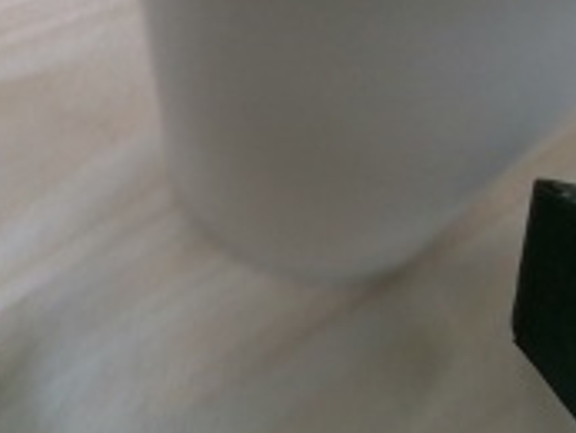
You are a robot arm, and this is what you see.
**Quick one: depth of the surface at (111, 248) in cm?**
~12.5 centimeters.

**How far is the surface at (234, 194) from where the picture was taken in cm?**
~11.7 centimeters.

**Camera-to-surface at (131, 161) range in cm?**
~13.3 centimeters.

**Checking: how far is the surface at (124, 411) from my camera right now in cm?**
~11.3 centimeters.

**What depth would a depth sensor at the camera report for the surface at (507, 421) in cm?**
~12.3 centimeters.

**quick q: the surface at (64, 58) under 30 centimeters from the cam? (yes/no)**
Yes.

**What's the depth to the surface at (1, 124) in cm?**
~13.2 centimeters.

